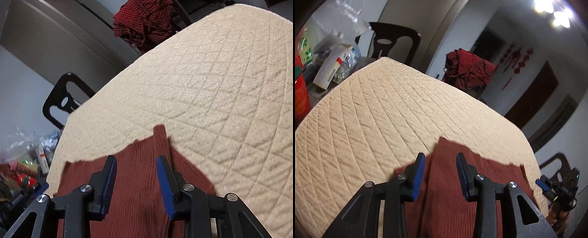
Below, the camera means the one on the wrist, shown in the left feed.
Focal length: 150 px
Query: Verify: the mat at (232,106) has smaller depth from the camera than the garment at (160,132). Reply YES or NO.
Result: YES.
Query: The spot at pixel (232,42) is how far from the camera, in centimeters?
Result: Around 20.9 centimeters.
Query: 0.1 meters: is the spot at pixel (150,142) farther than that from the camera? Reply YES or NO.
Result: YES.
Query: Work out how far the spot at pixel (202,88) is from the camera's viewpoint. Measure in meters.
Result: Around 0.208 meters.
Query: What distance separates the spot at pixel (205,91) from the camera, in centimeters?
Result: Around 20.2 centimeters.
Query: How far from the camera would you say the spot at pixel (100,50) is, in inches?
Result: Around 36.7 inches.
